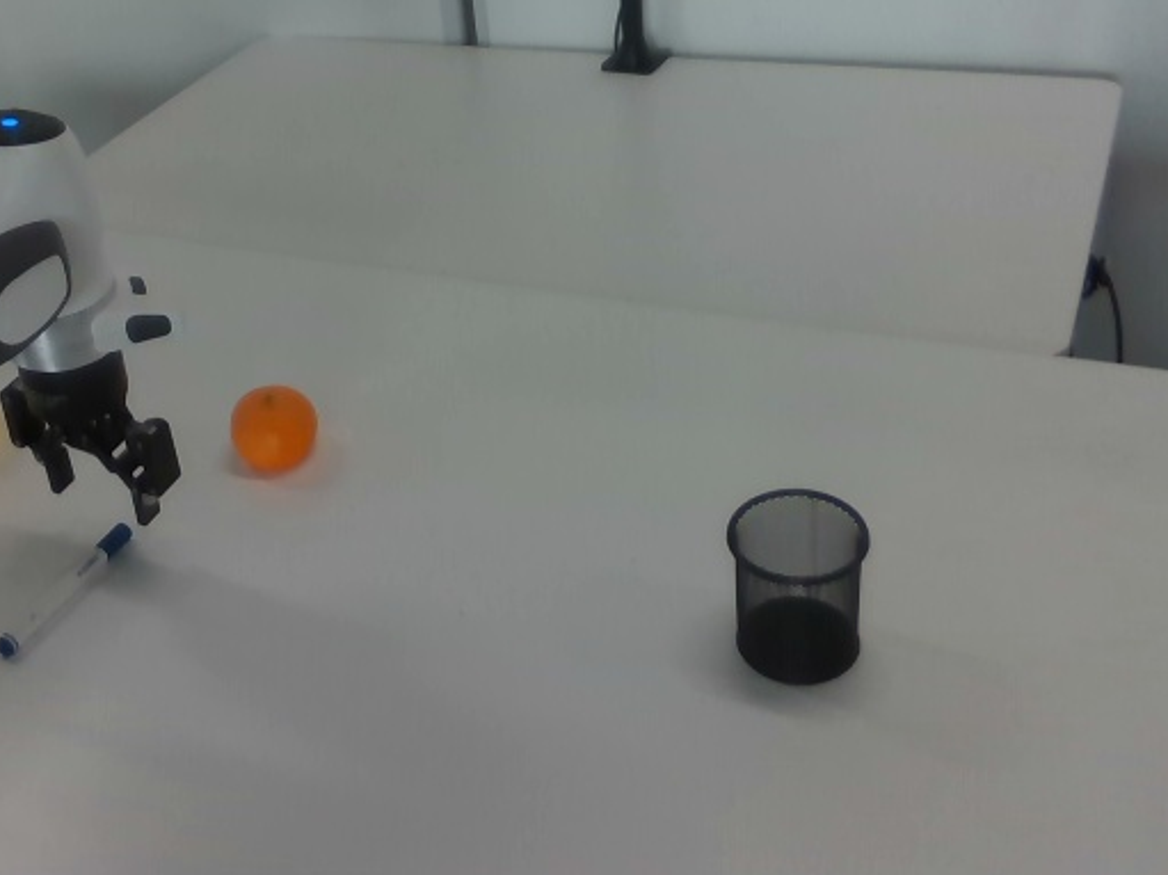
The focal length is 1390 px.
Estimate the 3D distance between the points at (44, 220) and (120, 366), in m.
0.167
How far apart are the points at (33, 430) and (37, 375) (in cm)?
12.9
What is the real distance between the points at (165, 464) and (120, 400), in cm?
6.5
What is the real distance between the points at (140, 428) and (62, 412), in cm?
5.9
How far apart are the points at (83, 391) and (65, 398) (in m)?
0.014
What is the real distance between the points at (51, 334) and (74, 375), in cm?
4.6
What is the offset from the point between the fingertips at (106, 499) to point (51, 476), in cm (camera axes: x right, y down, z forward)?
-4.3, -1.9, -0.4
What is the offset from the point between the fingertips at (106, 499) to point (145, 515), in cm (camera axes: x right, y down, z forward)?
3.8, 1.0, -2.8
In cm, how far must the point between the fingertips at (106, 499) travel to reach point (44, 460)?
5.8
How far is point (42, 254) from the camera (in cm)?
88.4
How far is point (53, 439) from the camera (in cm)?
107.7
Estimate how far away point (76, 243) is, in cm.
93.6
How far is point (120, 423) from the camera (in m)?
1.048
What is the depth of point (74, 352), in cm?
98.0
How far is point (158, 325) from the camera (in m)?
1.002
